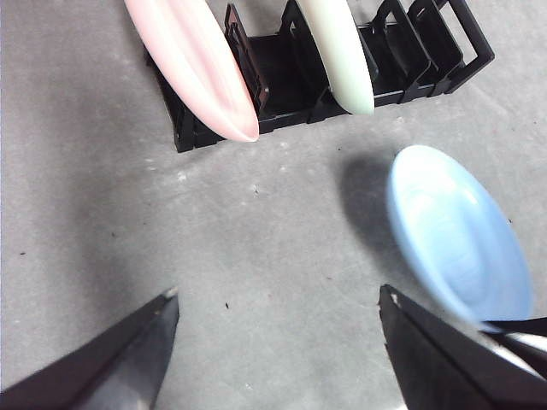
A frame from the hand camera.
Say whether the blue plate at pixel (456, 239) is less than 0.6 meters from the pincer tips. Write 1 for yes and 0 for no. 1
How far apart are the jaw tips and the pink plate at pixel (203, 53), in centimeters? ~30 centimeters
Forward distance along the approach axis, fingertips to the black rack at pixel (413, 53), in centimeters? ~41 centimeters
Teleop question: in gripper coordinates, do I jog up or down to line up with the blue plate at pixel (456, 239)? down
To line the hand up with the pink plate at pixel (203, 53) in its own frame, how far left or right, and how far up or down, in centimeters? 7 centimeters to the left, then 8 centimeters up
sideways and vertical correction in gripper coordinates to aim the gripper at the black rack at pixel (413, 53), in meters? 0.16 meters to the right, then 0.08 meters up
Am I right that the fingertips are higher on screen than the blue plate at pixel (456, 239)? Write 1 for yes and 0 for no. 0
